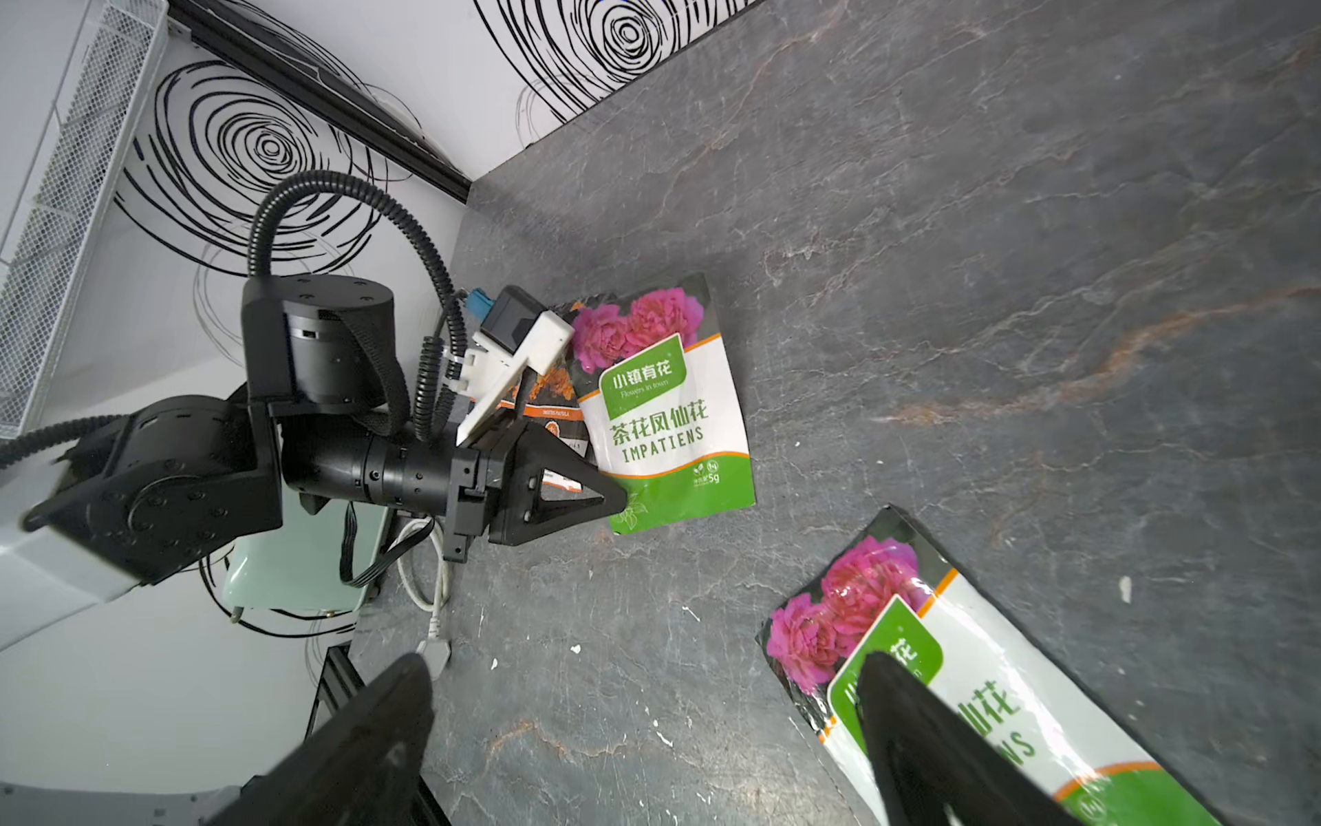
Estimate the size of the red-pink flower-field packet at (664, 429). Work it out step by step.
True size ≈ 19.0 cm
Opposite edges: (630, 295), (687, 518)
Apparent size = √((687 - 630)² + (518 - 295)²) = 230 px
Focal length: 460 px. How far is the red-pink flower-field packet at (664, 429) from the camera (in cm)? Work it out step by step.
Distance = focal length · true size / apparent size = 460 · 19.0 / 230 = 38.0 cm
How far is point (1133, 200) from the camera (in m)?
0.200
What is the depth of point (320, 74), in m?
0.653
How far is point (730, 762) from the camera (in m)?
0.263
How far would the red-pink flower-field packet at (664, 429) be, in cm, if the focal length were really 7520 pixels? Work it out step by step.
Distance = focal length · true size / apparent size = 7520 · 19.0 / 230 = 621.2 cm
